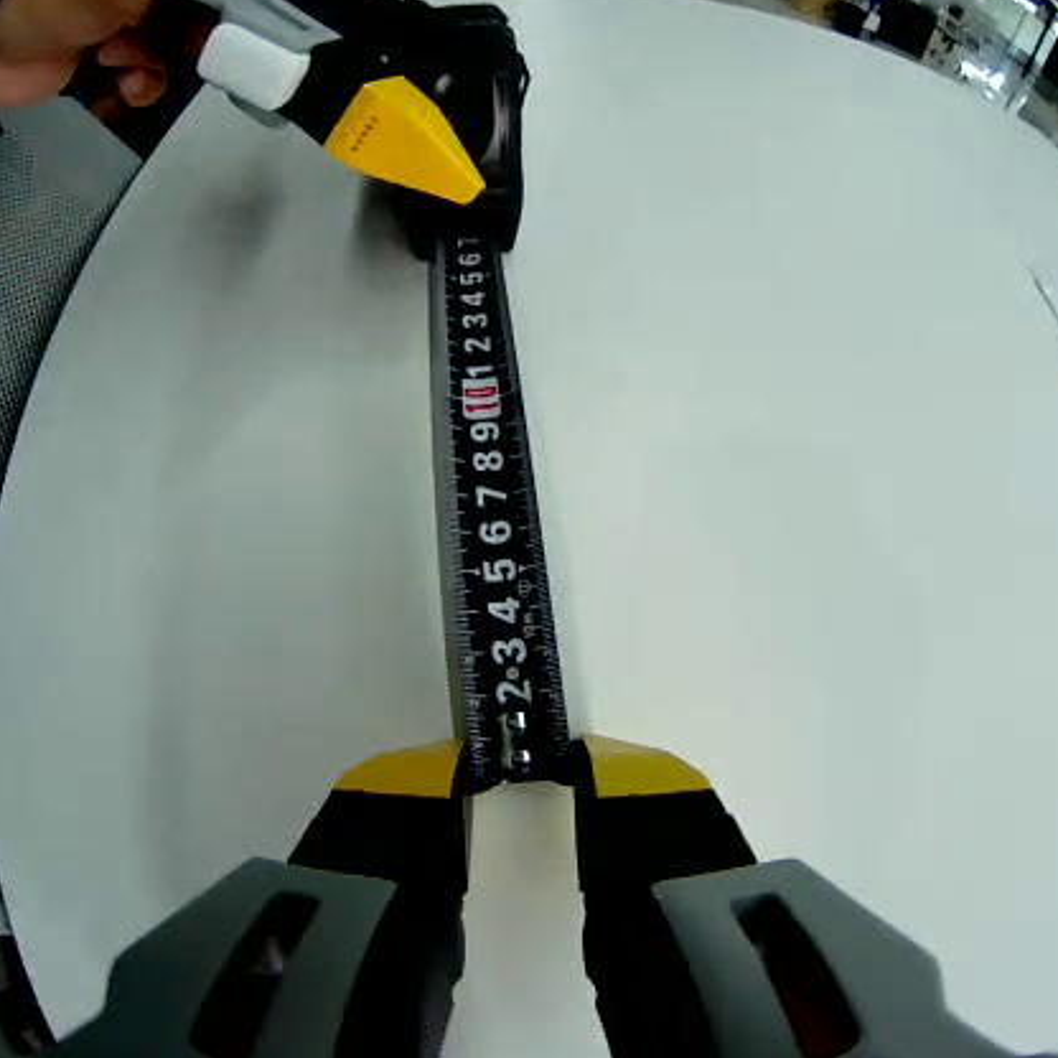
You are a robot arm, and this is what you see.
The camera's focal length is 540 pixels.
- How far should the jaws open to grab the tape measure at 499,606?
A: 0.7 cm
B: 1.3 cm
C: 2.4 cm
D: 0.4 cm
- C
- How far away does the tape measure at 499,606 sit from the point where this was shot?
A: 12.7 cm
B: 23.6 cm
- A
